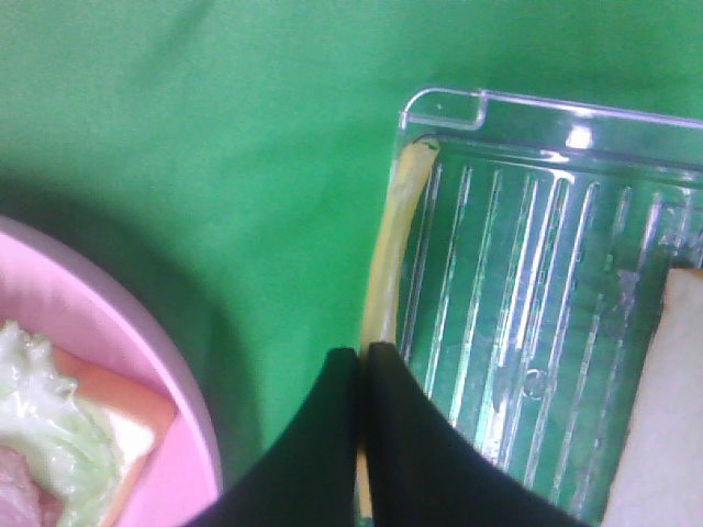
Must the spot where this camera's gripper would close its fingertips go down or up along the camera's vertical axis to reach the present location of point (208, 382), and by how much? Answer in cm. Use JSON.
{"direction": "down", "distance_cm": 2.2}

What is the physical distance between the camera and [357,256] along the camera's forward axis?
0.201m

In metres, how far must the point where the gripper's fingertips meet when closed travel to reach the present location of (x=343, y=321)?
0.086

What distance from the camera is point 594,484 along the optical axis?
0.716 ft

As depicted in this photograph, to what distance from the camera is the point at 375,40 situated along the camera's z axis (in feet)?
0.613

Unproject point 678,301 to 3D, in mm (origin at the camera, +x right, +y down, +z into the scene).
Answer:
(109, 19, 185)

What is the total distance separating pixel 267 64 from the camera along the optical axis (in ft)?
0.618

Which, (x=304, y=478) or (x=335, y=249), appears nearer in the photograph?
(x=304, y=478)

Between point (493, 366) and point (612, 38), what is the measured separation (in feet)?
0.402

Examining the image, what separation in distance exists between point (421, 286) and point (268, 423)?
0.080 metres

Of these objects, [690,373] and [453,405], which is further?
[453,405]

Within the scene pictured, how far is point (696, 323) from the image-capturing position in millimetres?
176

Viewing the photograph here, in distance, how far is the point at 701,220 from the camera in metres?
0.199

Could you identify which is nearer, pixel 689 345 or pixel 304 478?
pixel 304 478

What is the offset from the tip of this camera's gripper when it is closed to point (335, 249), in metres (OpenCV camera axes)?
(-0.006, -0.029, 0.080)

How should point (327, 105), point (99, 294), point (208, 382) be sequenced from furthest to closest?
point (208, 382) > point (327, 105) > point (99, 294)

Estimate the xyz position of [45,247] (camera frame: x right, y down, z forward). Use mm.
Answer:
(-96, 1, 173)

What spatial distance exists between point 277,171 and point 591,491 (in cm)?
17.4

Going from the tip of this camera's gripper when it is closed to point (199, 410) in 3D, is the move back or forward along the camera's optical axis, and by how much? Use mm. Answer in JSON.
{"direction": "forward", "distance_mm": 61}

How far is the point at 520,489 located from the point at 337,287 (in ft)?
0.458

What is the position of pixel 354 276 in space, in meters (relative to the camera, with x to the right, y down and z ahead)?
(0.001, 0.012, 0.202)

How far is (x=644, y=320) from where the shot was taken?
0.203 metres

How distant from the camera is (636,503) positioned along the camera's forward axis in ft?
0.629

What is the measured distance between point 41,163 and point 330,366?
0.486 ft

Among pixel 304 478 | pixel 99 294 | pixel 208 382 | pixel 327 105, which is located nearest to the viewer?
pixel 304 478

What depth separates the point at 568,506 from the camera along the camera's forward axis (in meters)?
0.221
